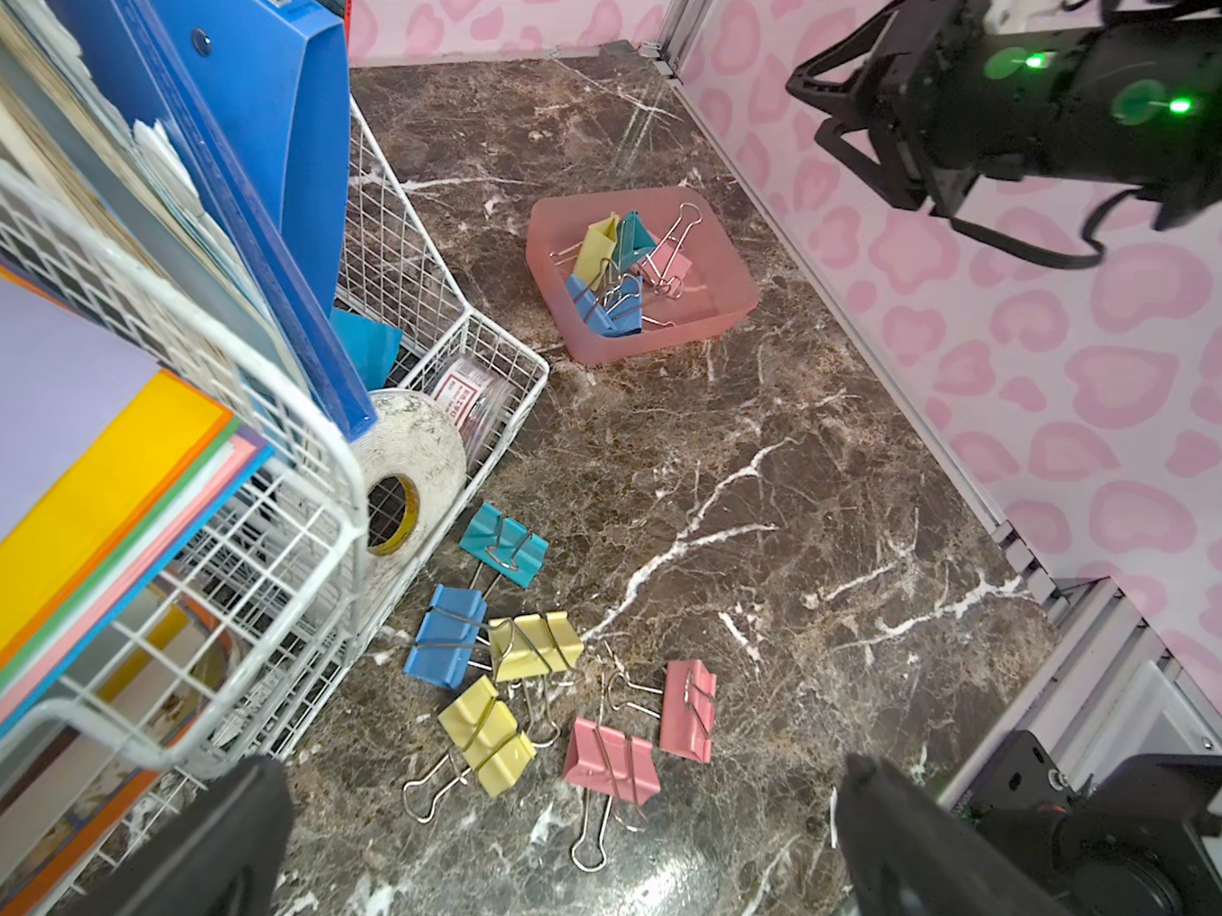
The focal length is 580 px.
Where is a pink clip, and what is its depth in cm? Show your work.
Position in the image: (610, 762)
Edge pixels: (569, 748), (658, 778)
Apparent span = √((658 - 569)² + (778 - 748)²) = 94 px
Physical span ≈ 5.5 cm
Distance = focal length × physical span / apparent span = 580 × 5.5 / 94 = 33.9 cm
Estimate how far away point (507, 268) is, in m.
0.481
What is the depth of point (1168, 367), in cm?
48.0
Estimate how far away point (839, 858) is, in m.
0.365
